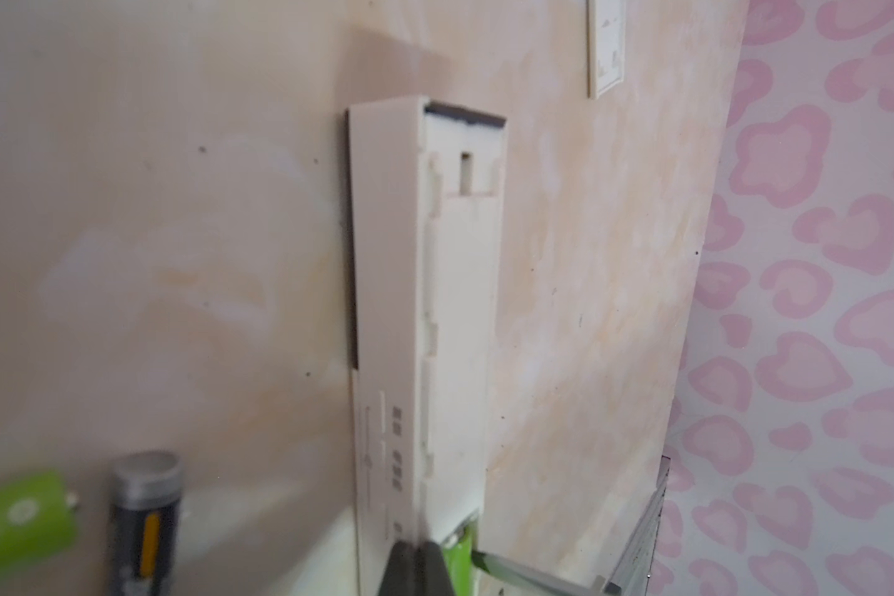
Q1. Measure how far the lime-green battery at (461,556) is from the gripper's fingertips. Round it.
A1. 2cm

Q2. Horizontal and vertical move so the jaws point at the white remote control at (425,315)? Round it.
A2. right by 0cm, then up by 5cm

